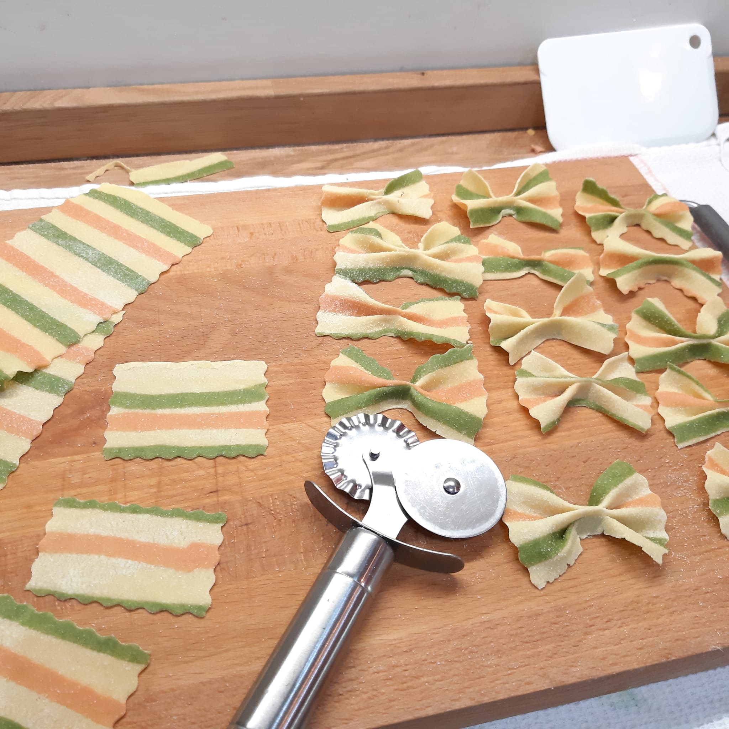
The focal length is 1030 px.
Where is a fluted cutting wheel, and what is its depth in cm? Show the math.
Location: (365, 446)
Endpoints: (326, 474), (403, 425)
Size in pixels = sqrt((403 - 326)^2 + (474 - 425)^2) = 91 px
Physical size ≈ 3.3 cm
Depth = focal length * physical size / size in pixels = 1030 * 3.3 / 91 = 37.4 cm
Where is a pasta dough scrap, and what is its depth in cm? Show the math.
Location: (129, 555)
Endpoints: (38, 552), (218, 560)
Size in pixels = sqrt((218 - 38)^2 + (560 - 552)^2) = 180 px
Physical size ≈ 6.0 cm
Depth = focal length * physical size / size in pixels = 1030 * 6.0 / 180 = 34.3 cm
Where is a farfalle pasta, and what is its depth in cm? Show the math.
Location: (573, 522)
Endpoints: (509, 530), (662, 507)
Size in pixels = sqrt((662 - 509)^2 + (530 - 507)^2) = 155 px
Physical size ≈ 5.5 cm
Depth = focal length * physical size / size in pixels = 1030 * 5.5 / 155 = 36.5 cm
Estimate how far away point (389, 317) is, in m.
0.42
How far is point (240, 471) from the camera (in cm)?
37.2
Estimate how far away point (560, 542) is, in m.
0.36
